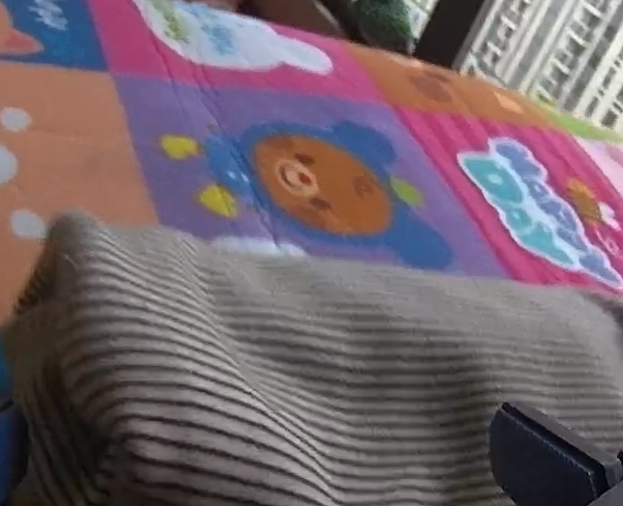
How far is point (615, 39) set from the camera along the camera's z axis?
1.208m

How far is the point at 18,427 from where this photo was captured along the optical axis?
132 mm

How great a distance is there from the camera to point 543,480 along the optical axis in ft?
0.384

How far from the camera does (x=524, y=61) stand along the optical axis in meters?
1.357

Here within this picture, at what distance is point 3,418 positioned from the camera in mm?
119

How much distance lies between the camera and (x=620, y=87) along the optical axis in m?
1.210
